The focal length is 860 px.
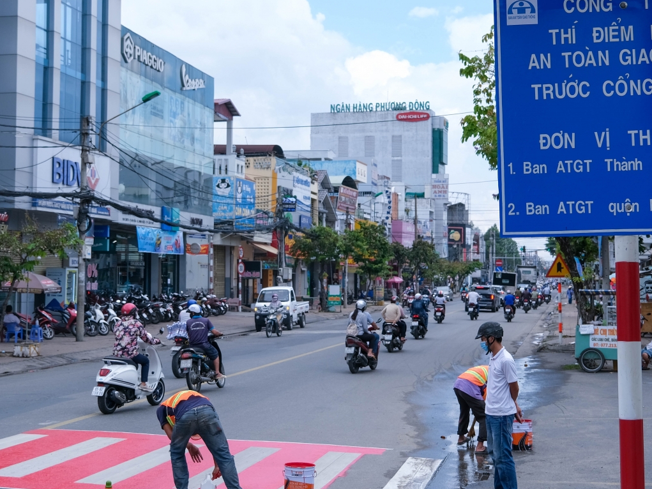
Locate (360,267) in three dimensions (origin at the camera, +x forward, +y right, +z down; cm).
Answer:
(6597, 266, 174)

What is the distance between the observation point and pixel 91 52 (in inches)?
1544

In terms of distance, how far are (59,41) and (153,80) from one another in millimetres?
10174

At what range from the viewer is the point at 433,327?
3963cm

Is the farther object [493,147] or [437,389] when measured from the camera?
[493,147]

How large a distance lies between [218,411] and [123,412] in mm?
1530

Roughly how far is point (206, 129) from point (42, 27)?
1802 centimetres

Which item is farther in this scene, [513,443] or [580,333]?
[580,333]

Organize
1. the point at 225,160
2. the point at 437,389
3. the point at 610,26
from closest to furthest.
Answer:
the point at 610,26 → the point at 437,389 → the point at 225,160

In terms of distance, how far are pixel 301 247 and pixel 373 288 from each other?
64.7ft

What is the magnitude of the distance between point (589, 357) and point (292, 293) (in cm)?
2035

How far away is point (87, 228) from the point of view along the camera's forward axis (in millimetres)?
28790

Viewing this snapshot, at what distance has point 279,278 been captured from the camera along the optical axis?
52.3 metres

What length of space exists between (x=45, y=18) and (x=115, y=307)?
12.5 m

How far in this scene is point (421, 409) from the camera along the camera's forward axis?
1497 centimetres

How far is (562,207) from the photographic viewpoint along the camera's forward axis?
3915 mm

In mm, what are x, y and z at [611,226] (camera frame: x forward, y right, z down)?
(3853, 1294, -79)

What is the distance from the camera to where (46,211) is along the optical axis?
113 feet

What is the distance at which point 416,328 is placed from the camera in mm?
31699

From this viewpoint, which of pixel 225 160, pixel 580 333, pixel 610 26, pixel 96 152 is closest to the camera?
pixel 610 26

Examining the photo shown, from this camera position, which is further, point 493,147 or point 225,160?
point 225,160

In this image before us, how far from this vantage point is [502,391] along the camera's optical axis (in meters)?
8.58

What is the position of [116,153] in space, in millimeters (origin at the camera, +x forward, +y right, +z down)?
(41899, -10147, -4414)
